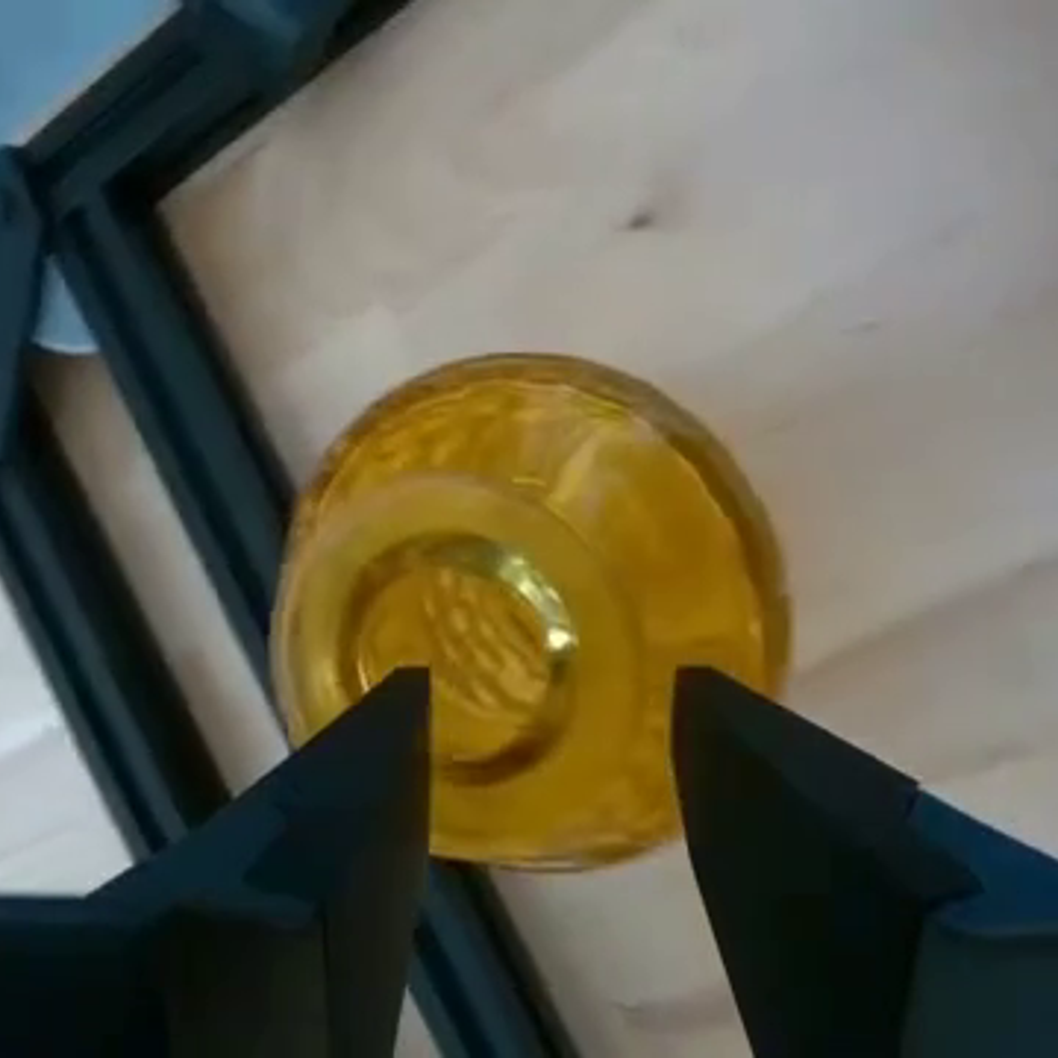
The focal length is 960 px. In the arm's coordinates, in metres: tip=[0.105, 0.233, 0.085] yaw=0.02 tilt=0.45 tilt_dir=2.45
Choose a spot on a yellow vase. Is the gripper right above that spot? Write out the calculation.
Yellow vase: pixel (524, 612)
Spot straight below the gripper: (548, 704)
Offset right in the image ≈ -0.003 m
Offset up in the image ≈ 0.011 m
Image right, in the arm's axes = (cos(yaw), sin(yaw)) = (cos(0.02), sin(0.02)) = (1.000, 0.020)
Image up, in the arm's axes = (-sin(yaw), cos(yaw)) = (-0.020, 1.000)
Move = offset right · image right + offset up · image up = -0.003 · (1.000, 0.020) + 0.011 · (-0.020, 1.000) = (-0.003, 0.011) m
New position = tip + move = (0.105, 0.233) + (-0.003, 0.011) = (0.102, 0.244) m
Length of the move = √((-0.003)² + 0.011²) = 0.011 m
Lined up (within 0.02 m)? 0.011 < 0.02, so yes
